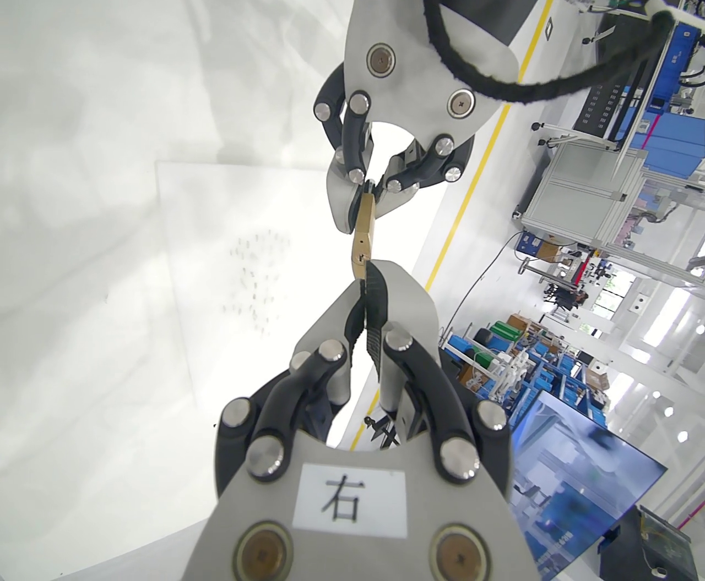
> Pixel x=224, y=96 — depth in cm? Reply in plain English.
20.6 cm, roughly.
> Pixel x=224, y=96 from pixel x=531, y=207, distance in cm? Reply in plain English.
Best guess: 342.3 cm.
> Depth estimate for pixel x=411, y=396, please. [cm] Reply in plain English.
I'd estimate 7.9 cm.
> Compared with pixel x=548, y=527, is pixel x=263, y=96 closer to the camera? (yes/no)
Yes
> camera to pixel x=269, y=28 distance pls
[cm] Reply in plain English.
Roughly 20.3 cm from the viewpoint.
